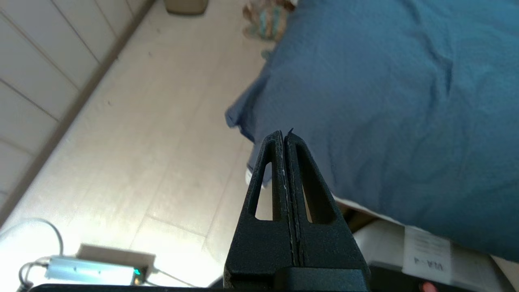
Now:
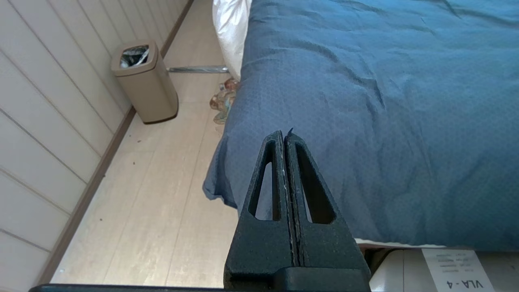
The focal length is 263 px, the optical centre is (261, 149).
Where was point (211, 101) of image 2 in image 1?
[245, 8]
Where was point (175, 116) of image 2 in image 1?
[202, 12]
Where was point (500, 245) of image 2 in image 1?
[478, 246]
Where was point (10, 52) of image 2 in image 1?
out of view
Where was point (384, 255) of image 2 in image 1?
[368, 220]
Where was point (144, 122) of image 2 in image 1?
[167, 10]
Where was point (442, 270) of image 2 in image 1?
[415, 248]
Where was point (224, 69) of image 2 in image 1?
out of view
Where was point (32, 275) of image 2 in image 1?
[40, 137]
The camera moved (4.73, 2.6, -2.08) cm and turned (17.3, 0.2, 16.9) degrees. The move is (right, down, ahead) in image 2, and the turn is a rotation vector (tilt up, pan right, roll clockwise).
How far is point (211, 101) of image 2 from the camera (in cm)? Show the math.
Same point in image 1: (245, 8)
Lens distortion: small
Corrected for the turn = (245, 8) rotated by (-17.3, -0.2, -16.9) degrees = (220, 107)
Shift in x = 220 − 211 = 9 px, too small to triangulate
Estimated depth ≈ 132.4 cm
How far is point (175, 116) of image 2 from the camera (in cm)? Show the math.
Same point in image 1: (202, 12)
Lens distortion: small
Corrected for the turn = (202, 12) rotated by (-17.3, -0.2, -16.9) degrees = (183, 121)
Shift in x = 183 − 175 = 8 px, too small to triangulate
Estimated depth ≈ 129.3 cm
